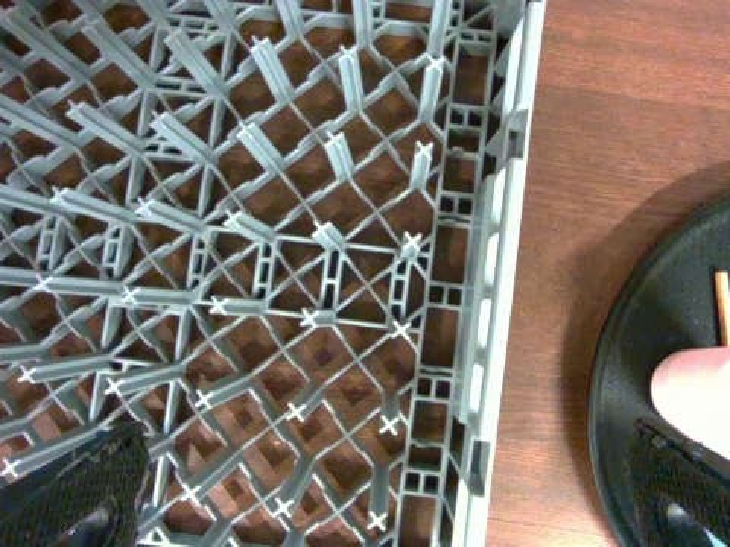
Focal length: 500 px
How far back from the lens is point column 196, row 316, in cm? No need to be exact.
Its depth is about 37 centimeters.
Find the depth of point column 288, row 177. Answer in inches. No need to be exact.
Roughly 15 inches.
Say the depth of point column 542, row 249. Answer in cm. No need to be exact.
Approximately 37 centimeters.
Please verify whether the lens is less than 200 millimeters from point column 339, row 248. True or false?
False.
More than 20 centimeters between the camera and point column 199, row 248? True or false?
True.
